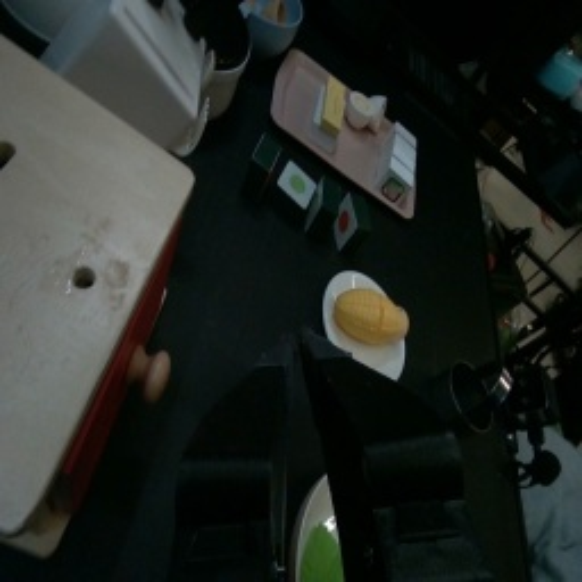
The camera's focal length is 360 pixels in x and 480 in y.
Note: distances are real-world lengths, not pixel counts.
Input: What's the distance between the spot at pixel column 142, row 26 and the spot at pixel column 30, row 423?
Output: 167 mm
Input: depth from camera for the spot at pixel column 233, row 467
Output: 71 mm
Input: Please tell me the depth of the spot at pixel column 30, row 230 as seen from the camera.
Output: 152 mm
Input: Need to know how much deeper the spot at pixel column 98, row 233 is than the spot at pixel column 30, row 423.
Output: 36 mm
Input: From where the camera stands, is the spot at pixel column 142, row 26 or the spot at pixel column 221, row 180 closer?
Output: the spot at pixel column 142, row 26
